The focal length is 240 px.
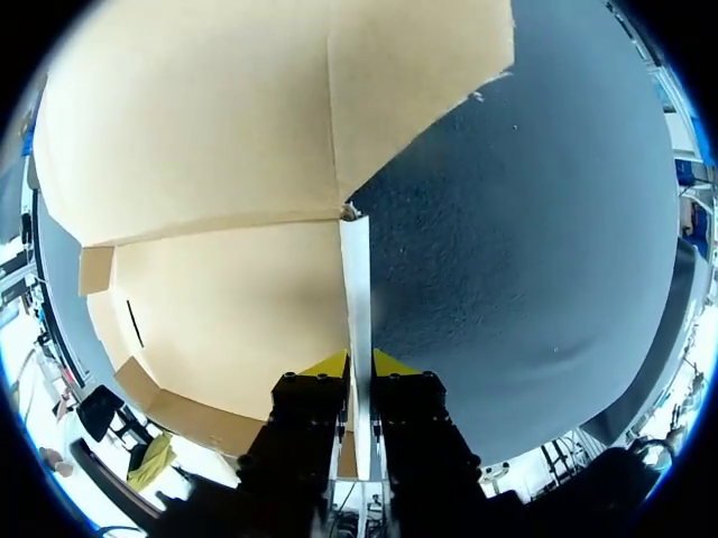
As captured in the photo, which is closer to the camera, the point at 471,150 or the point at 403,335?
the point at 471,150

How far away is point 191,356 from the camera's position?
125 mm

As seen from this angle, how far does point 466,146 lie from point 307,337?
120mm

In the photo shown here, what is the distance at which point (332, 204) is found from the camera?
0.098 m

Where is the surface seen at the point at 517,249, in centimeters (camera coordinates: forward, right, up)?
(10.0, 7.9, 1.0)

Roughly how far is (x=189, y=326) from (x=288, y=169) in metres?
0.116

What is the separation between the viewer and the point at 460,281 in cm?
10.6

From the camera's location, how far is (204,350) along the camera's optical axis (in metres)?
0.123

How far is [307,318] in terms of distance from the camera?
0.113m

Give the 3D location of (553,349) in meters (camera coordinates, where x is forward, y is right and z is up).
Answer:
(0.116, 0.133, -0.055)

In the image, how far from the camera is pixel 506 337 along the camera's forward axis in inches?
4.49

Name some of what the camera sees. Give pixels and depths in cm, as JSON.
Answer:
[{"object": "box", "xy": [226, 303], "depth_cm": 11.4}]

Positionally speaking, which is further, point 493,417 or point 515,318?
point 493,417

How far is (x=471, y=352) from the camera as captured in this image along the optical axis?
0.117 metres

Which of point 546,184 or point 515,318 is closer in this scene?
point 546,184

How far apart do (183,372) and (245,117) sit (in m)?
0.178

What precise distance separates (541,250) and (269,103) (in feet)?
0.507

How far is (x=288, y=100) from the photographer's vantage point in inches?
3.27
